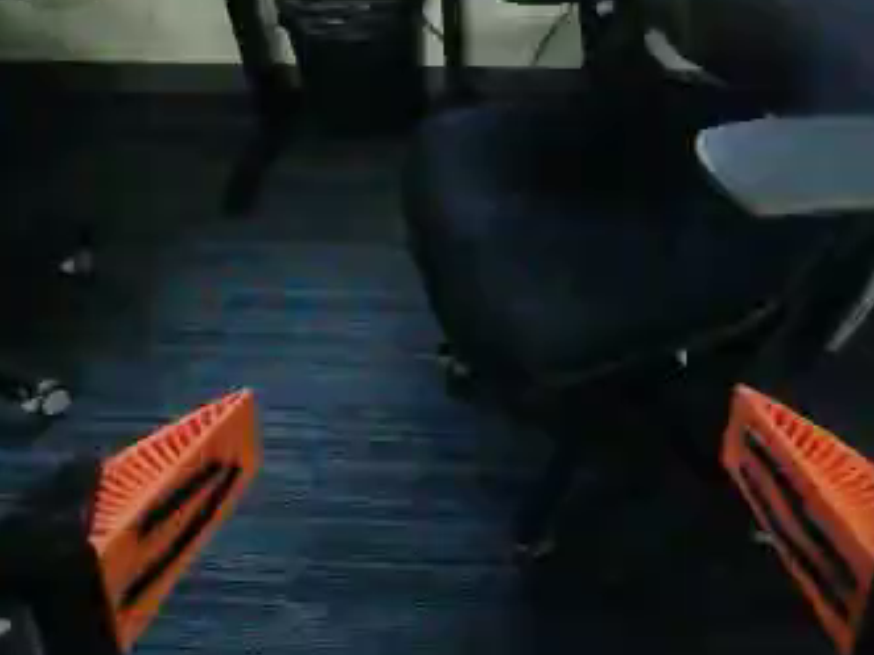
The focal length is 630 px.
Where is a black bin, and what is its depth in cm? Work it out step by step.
Position in the image: (352, 17)
Edges: (294, 48), (421, 48)
Size in pixels = 421 - 294 = 127 px
Physical size ~ 32.1 cm
Distance = focal length * physical size / size in pixels = 630 * 32.1 / 127 = 159.2 cm
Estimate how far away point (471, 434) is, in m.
1.13
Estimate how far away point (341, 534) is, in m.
1.01
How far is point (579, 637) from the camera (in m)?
0.90
